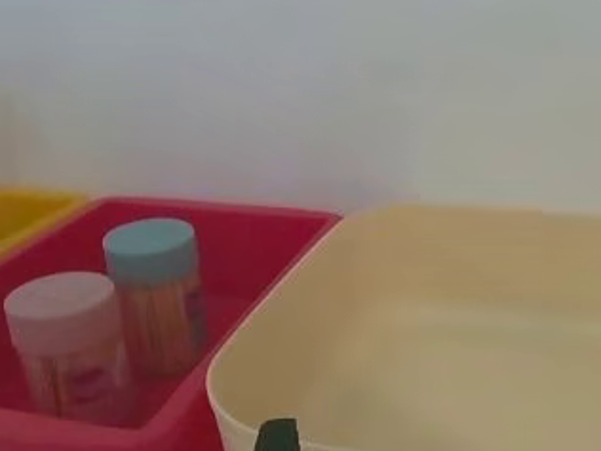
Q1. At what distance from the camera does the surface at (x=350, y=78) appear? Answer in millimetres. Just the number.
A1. 485

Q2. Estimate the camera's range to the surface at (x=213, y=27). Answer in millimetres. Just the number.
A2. 509

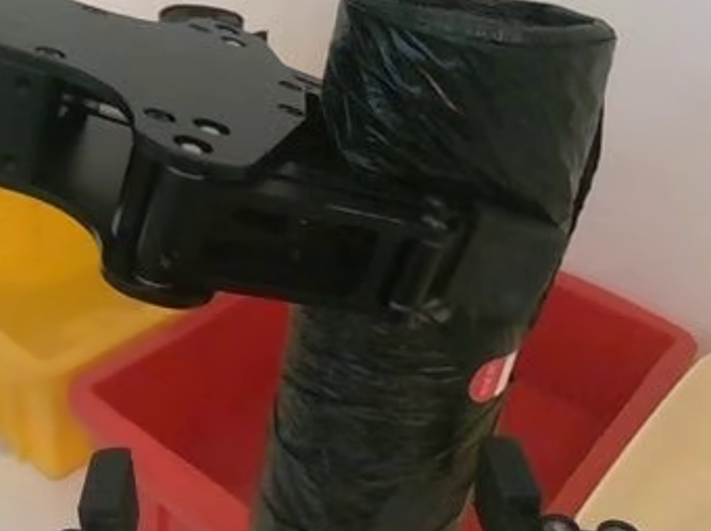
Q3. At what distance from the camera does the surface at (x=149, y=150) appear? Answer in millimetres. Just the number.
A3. 119

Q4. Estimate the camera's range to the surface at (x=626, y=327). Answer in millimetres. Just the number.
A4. 426

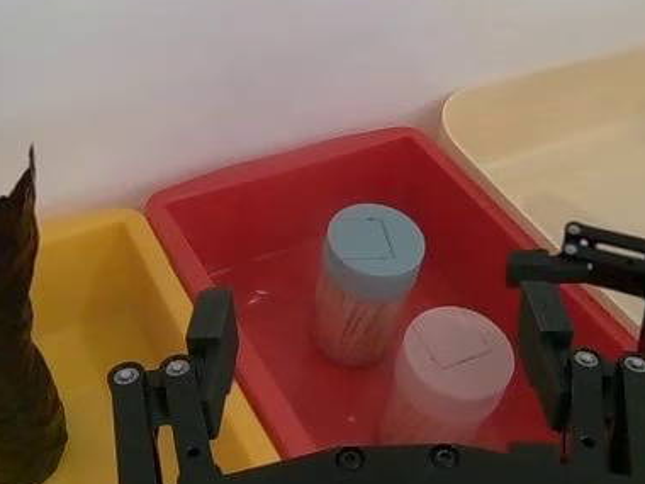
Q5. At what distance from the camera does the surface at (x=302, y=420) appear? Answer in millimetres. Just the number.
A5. 357

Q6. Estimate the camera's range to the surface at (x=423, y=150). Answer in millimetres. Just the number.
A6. 420

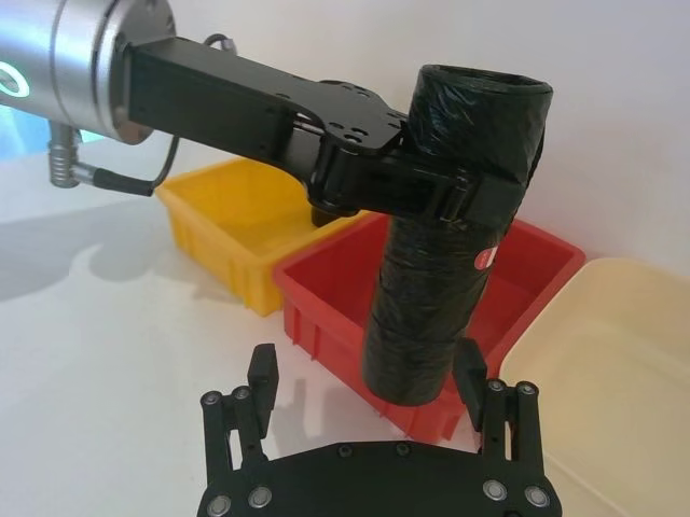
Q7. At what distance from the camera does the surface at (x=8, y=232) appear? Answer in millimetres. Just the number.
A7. 473

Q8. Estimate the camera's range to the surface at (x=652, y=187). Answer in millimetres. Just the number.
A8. 366

